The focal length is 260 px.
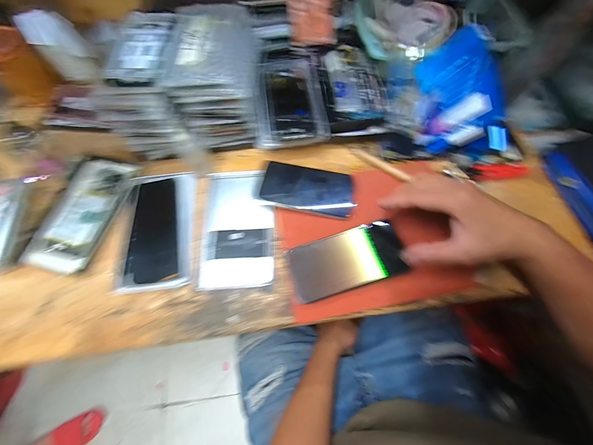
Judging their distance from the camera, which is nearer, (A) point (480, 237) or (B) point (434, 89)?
(A) point (480, 237)

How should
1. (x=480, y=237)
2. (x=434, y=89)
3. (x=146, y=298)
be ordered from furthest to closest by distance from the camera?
(x=434, y=89) → (x=146, y=298) → (x=480, y=237)

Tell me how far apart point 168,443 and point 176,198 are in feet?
3.01

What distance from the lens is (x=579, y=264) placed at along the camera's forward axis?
0.877 ft

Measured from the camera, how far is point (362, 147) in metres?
0.43

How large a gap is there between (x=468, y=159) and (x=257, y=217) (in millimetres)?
349

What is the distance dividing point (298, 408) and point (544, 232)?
39.2cm

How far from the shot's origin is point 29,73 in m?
0.48

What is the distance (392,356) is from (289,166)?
37.8 cm

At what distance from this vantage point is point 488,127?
39.7 cm

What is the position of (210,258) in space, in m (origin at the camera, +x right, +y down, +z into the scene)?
(-0.124, 0.052, 0.369)

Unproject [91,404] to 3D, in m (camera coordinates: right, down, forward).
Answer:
(-0.700, 0.619, 0.876)

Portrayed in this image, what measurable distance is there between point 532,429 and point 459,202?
0.77 meters

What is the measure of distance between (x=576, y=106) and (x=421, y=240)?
0.56 meters

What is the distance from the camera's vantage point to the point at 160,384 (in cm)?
90.7

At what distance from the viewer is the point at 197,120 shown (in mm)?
378

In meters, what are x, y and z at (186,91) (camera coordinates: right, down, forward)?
(-0.145, -0.173, 0.340)

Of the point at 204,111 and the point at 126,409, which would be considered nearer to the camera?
the point at 204,111

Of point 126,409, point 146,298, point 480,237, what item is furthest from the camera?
point 126,409

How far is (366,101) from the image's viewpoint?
40.5 centimetres

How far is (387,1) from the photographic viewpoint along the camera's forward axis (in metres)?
0.45

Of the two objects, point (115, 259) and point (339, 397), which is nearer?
point (115, 259)

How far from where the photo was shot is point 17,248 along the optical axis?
0.37m
